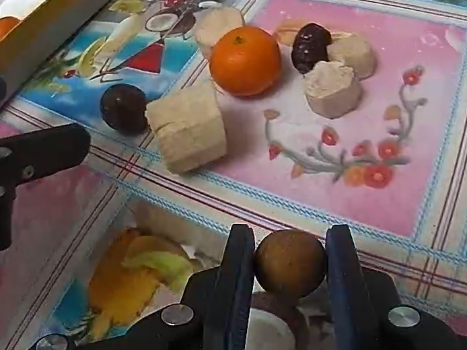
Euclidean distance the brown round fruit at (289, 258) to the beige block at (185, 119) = 0.078 m
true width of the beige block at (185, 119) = 0.028 m
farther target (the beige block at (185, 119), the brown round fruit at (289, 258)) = The beige block
